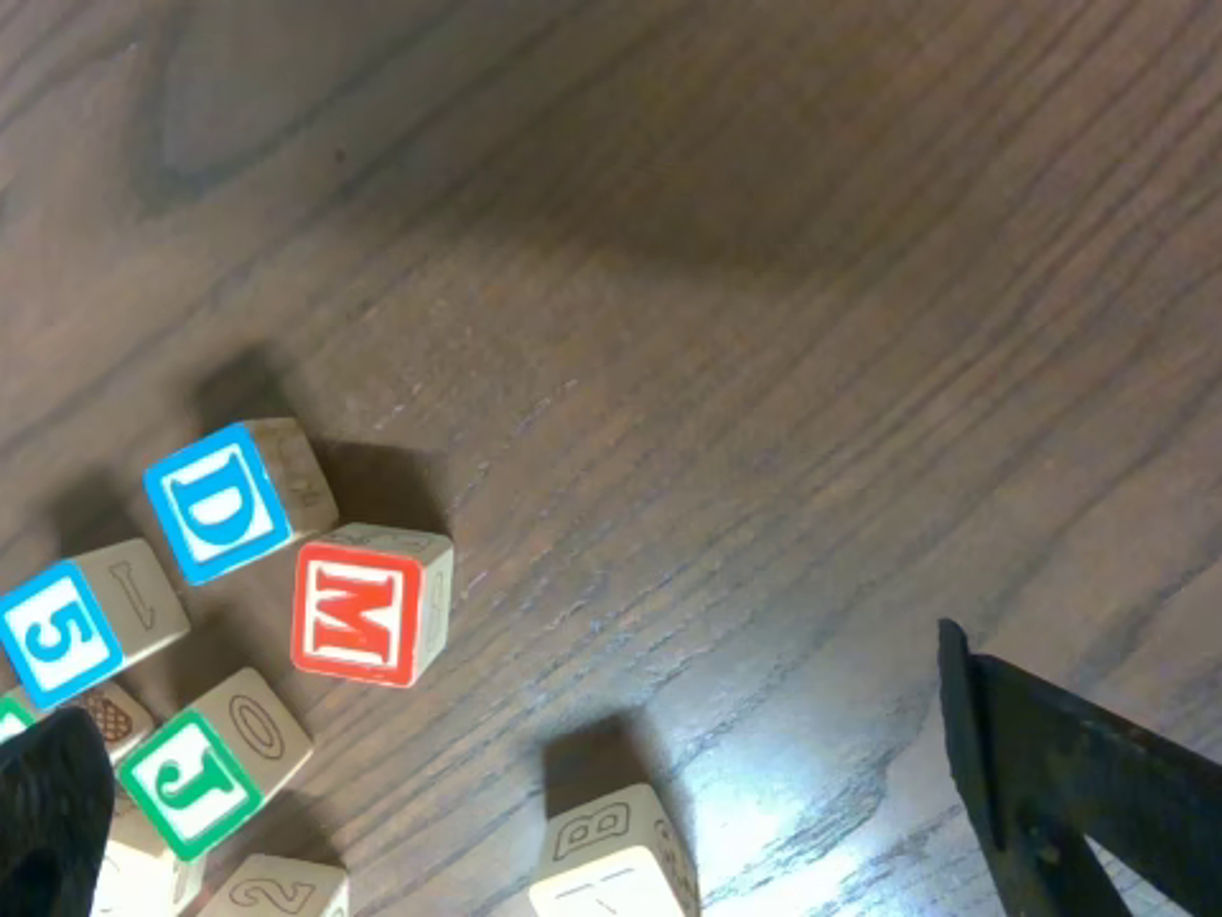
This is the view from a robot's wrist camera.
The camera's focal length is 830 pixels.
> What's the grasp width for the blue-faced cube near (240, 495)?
1.5 in
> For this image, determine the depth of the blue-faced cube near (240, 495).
The depth is 7.6 in.
